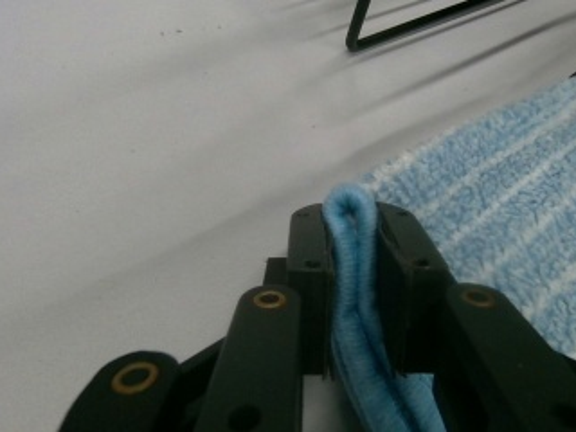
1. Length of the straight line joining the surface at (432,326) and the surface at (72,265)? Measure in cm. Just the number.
9.2
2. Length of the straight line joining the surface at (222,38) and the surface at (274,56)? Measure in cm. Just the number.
2.1
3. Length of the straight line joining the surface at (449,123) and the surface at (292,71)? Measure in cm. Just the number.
6.3
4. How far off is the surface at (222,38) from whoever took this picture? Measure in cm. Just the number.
14.9
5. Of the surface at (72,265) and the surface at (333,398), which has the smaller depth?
surface at (333,398)
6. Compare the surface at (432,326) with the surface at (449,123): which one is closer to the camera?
surface at (432,326)
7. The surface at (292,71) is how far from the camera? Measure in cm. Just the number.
14.7
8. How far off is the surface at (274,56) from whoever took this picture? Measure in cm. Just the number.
14.9
